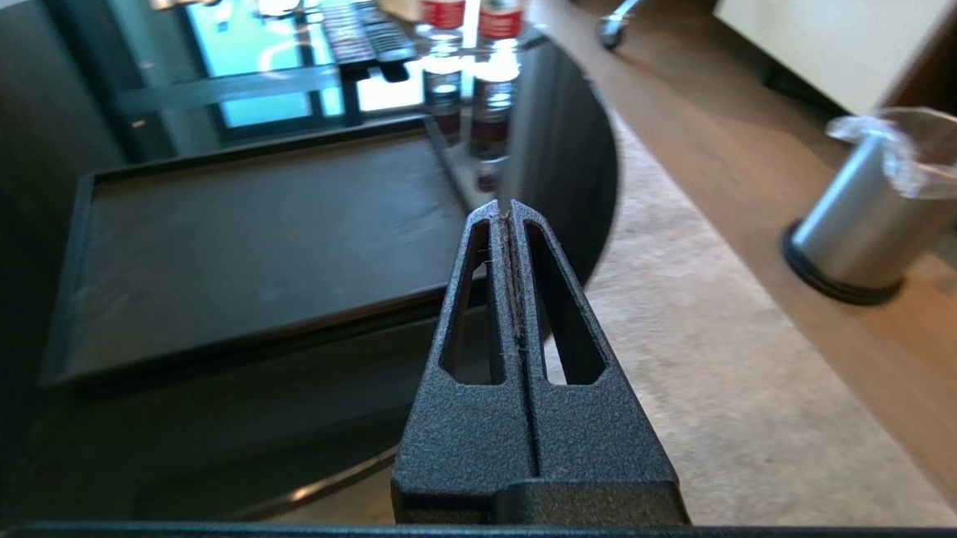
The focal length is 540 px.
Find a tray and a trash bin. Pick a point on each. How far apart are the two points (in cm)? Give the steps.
Tray: at (247, 246), depth ≈ 48.1 cm
Trash bin: at (903, 190), depth ≈ 81.1 cm
Gap in the image plane ≈ 87.0 cm
Depth gap = 81.1 − 48.1 = 33.0 cm
Distance = √(gap in the image plane² + depth gap²) = √(87.0² + 33.0²) = 93.0 cm
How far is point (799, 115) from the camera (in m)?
1.487
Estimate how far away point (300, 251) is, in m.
0.478
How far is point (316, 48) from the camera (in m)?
0.740
